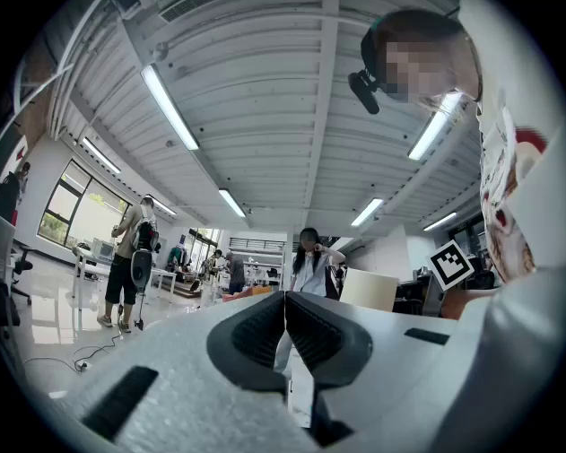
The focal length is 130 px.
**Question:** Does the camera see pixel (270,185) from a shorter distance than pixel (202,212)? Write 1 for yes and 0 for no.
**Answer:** 1

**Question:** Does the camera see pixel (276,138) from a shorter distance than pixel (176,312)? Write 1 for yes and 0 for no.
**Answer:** 1

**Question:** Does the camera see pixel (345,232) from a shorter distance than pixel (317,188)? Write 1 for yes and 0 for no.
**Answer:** 0

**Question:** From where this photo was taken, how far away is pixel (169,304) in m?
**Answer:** 2.4 m

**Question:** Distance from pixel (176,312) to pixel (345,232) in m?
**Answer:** 5.4 m

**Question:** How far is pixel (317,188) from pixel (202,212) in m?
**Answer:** 3.9 m

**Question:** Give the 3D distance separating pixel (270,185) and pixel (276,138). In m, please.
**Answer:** 1.1 m

